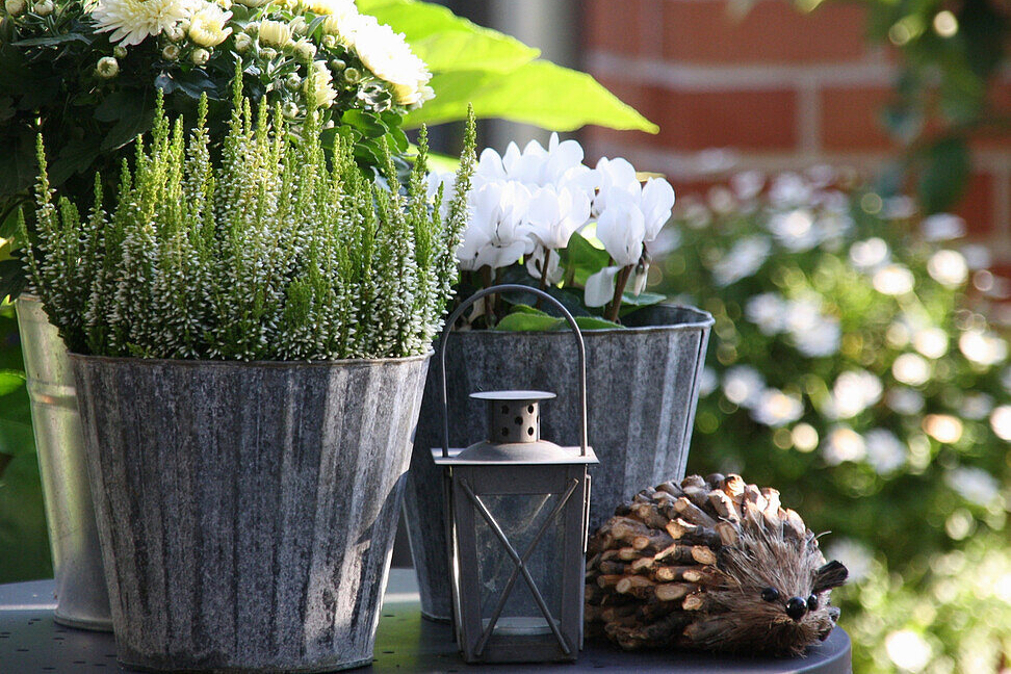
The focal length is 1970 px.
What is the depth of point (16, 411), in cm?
123.8
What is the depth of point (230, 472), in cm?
90.2
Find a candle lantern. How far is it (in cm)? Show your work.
Location: (515, 522)
Opposite edges: (508, 285), (521, 659)
Size in the image = √((521 − 508)² + (659 − 285)²) = 374 px
Real size ≈ 18.0 cm
Distance from the camera = focal length × real size / size in the image = 1970 × 18.0 / 374 = 94.8 cm
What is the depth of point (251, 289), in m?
0.898
